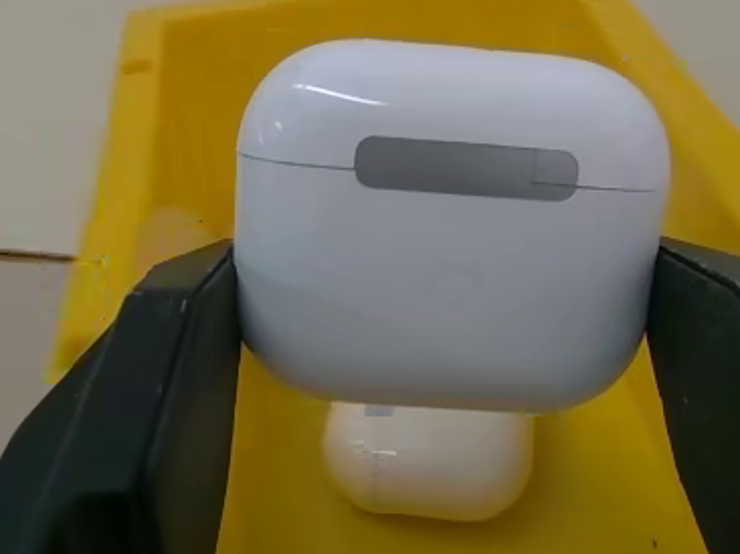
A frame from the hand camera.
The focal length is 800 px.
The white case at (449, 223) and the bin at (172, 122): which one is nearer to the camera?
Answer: The white case.
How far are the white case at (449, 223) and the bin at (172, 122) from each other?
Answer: It's about 10.5 cm.
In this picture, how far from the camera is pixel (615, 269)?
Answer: 8.8 cm or so.
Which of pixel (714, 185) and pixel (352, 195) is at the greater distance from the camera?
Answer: Pixel (714, 185) sits farther back.
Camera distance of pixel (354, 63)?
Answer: Close to 8.6 cm.
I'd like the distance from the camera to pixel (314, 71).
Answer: About 8.5 cm.
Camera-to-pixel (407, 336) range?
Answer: Estimated at 9.0 cm.
